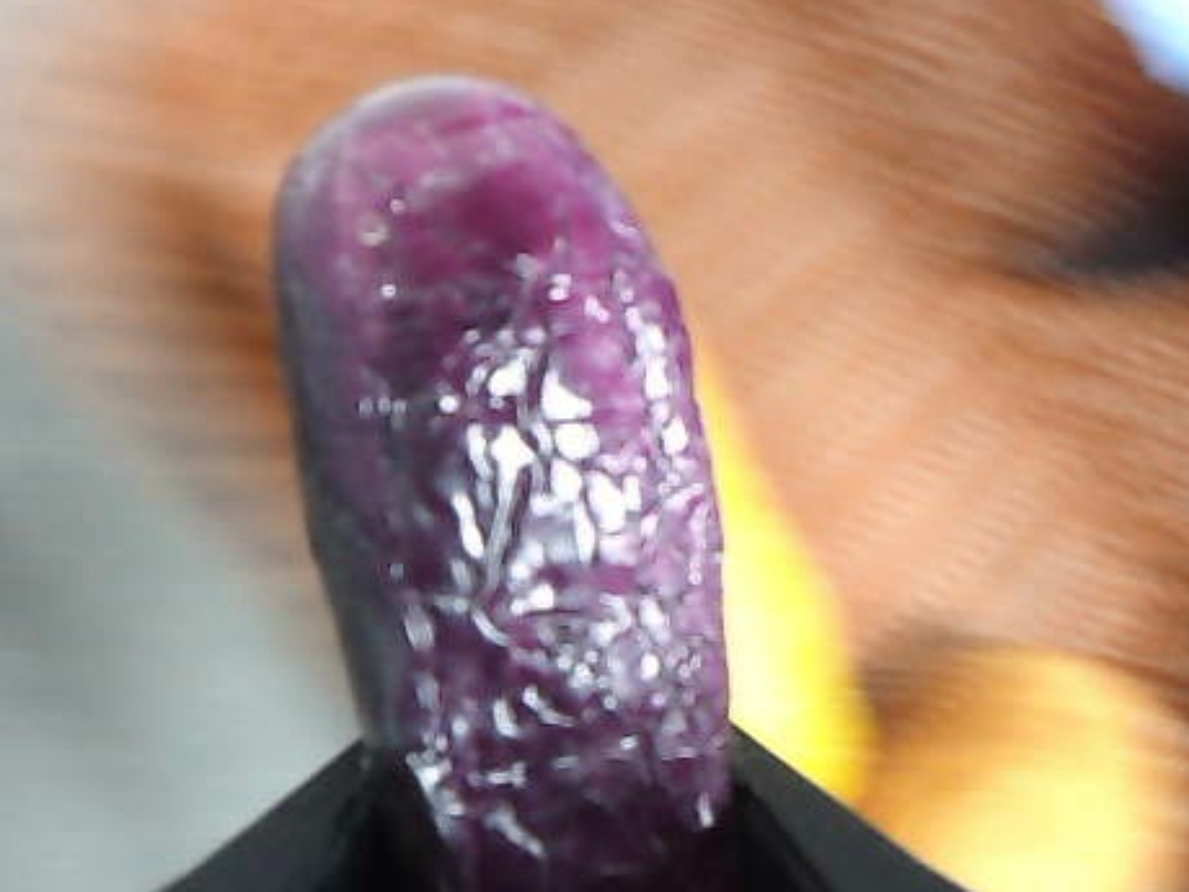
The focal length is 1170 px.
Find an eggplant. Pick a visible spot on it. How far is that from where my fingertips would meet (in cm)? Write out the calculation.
Where the fingertips would meet: pixel (556, 761), depth: about 13.3 cm
Eggplant: pixel (510, 549), depth: about 10.9 cm
Ahead = object depth - fingertip depth = 10.9 - 13.3 = -2.4 cm
Right of the fingertips: about -0.4 cm
Down from the fingertips: about -2.5 cm
Distance = sqrt(ahead^2 + right^2 + down^2) = sqrt((-2.4)^2 + (-0.4)^2 + (-2.5)^2) = 3.5 cm
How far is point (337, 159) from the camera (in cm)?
11.4
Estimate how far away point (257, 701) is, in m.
0.376
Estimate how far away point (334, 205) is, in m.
0.110
